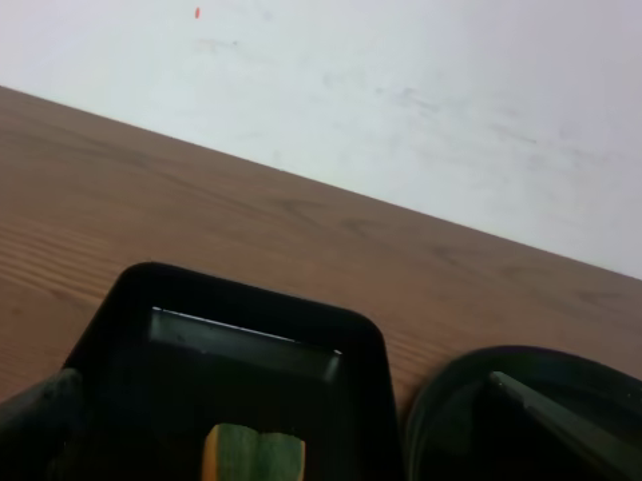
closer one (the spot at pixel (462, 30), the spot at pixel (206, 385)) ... the spot at pixel (206, 385)
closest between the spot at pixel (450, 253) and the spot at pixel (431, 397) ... the spot at pixel (431, 397)
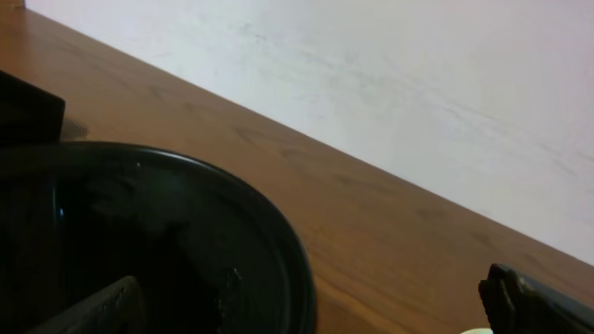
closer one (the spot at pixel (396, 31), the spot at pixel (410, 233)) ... the spot at pixel (410, 233)
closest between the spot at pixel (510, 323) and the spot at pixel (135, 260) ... the spot at pixel (510, 323)
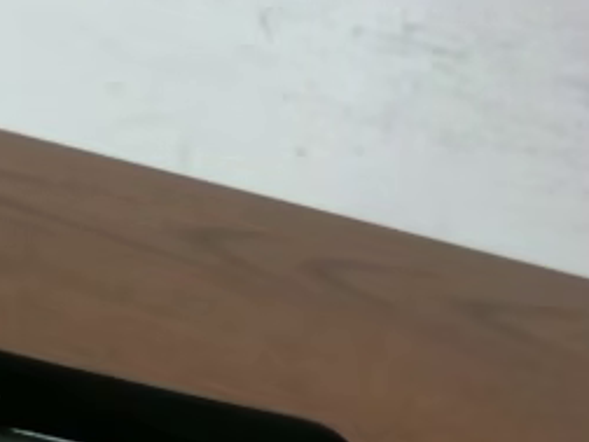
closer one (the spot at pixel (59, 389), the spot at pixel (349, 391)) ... the spot at pixel (59, 389)
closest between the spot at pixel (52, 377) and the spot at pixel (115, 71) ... the spot at pixel (52, 377)
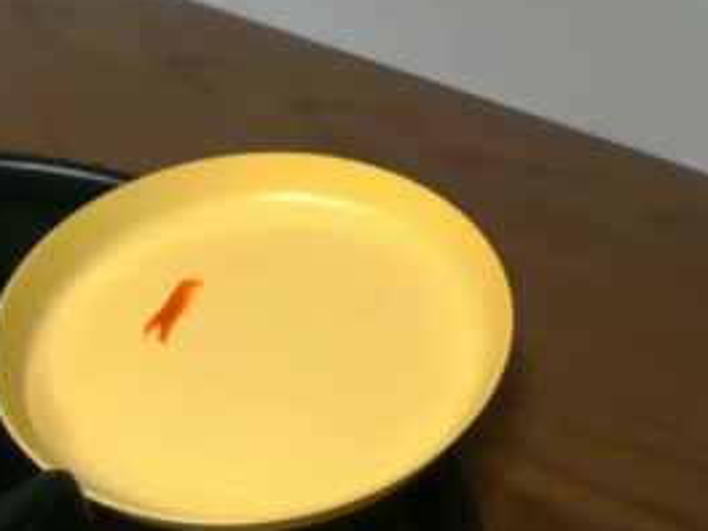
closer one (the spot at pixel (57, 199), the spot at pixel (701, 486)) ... the spot at pixel (701, 486)
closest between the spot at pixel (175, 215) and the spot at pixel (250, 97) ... the spot at pixel (175, 215)
